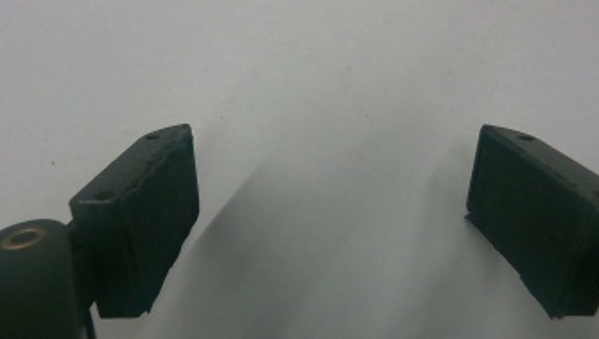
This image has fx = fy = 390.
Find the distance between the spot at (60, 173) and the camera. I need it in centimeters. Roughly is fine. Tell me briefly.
Along the camera's viewing axis, the spot at (60, 173) is 12 centimeters out.
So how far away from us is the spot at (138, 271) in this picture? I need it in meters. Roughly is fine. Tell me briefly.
In this image, the depth of the spot at (138, 271) is roughly 0.07 meters.
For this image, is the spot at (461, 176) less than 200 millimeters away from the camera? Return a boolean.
true
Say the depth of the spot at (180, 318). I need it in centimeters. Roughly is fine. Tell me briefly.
Seen from the camera, the spot at (180, 318) lies at a depth of 10 centimeters.
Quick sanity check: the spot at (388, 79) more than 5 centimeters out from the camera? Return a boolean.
true
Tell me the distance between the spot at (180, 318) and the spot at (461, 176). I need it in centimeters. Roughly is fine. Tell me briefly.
The distance separating the spot at (180, 318) and the spot at (461, 176) is roughly 8 centimeters.
